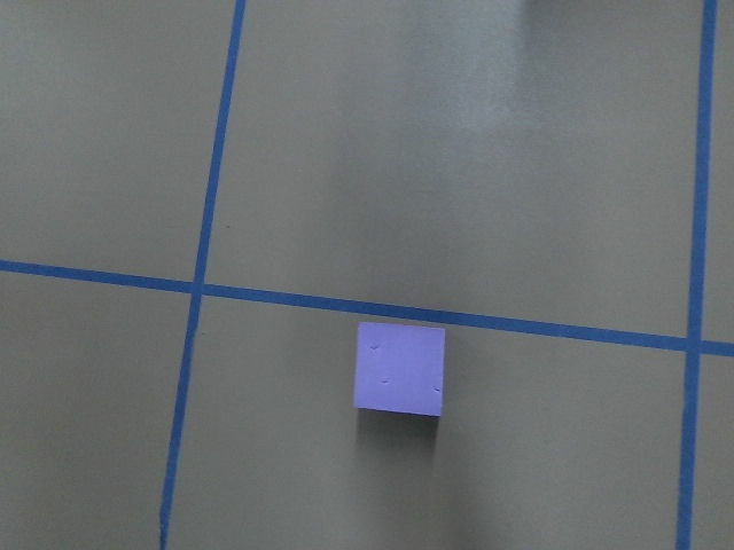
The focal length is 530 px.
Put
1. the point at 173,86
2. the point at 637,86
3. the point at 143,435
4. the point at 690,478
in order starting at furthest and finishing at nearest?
the point at 173,86 → the point at 143,435 → the point at 637,86 → the point at 690,478

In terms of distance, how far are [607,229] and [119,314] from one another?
422mm

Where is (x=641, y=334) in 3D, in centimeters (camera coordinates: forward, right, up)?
(40.5, 21.0, -4.7)

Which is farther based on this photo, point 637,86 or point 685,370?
point 637,86

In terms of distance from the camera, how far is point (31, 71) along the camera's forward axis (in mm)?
518

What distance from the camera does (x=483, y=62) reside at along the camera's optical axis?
449 mm

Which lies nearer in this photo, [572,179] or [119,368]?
[572,179]

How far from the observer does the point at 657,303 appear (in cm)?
40.6

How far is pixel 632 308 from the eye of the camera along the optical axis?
0.408m

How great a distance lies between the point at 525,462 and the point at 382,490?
114 mm

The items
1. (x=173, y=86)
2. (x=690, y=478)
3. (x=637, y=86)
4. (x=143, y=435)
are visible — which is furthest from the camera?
(x=173, y=86)

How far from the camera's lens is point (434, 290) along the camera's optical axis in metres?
0.433

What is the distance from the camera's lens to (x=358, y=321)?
1.444 ft

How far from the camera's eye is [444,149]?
0.446 meters

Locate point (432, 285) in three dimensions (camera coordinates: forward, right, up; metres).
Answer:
(0.434, 0.054, -0.011)

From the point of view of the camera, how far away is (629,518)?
0.392 meters

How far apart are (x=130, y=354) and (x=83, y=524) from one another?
151mm

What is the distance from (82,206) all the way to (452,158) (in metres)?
0.343

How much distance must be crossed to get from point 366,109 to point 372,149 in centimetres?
3.7

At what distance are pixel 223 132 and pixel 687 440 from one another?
455 millimetres

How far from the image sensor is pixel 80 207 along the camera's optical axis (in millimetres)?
493

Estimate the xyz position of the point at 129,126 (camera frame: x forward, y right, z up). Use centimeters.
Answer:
(49.4, -22.3, 13.7)
